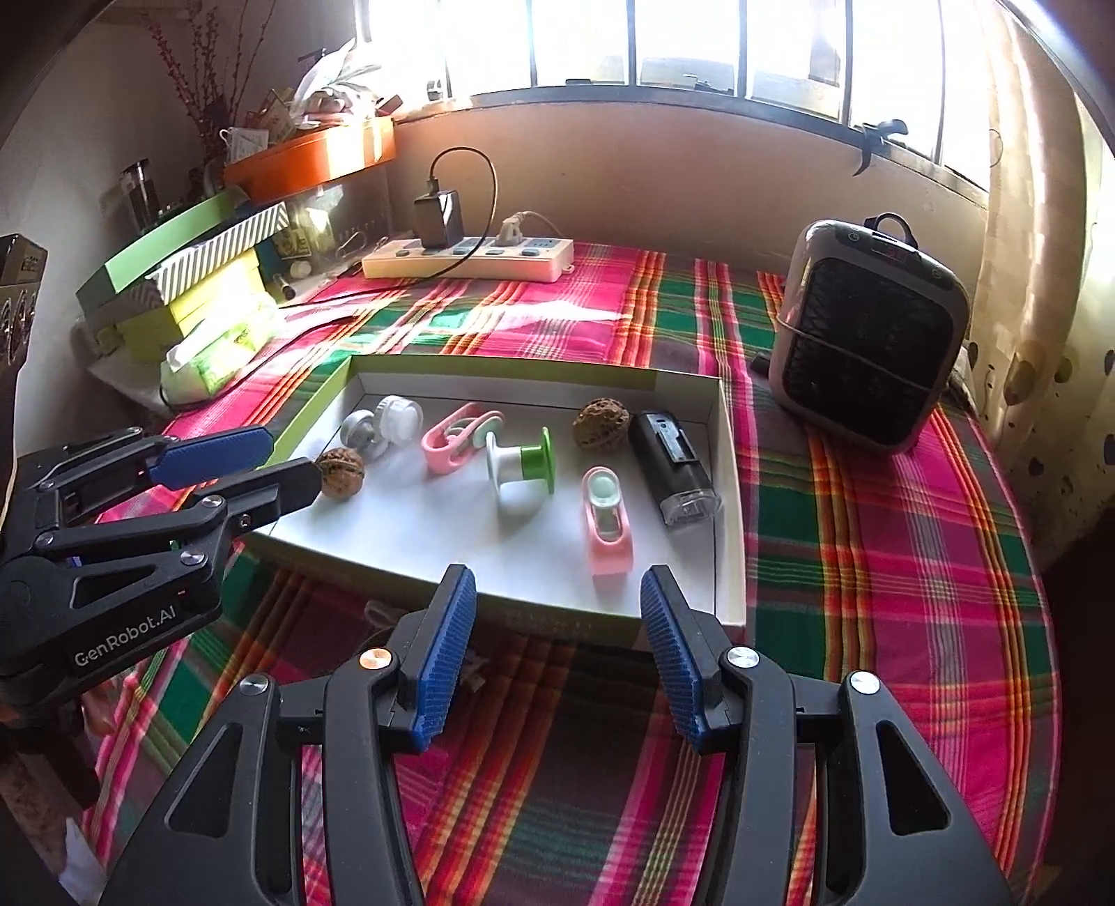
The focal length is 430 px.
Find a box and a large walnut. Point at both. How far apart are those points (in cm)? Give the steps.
Box: at (389, 542), depth ≈ 20.1 cm
Large walnut: at (601, 423), depth ≈ 21.8 cm
Offset across the image ≈ 12.2 cm
Depth offset = 21.8 − 20.1 = 1.7 cm
Distance = √(offset across the image² + depth offset²) = √(12.2² + 1.7²) = 12.3 cm
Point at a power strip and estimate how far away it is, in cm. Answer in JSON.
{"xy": [536, 259], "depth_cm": 39.0}
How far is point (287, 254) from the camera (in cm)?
51.9
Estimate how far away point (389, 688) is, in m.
0.068
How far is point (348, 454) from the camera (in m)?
0.213
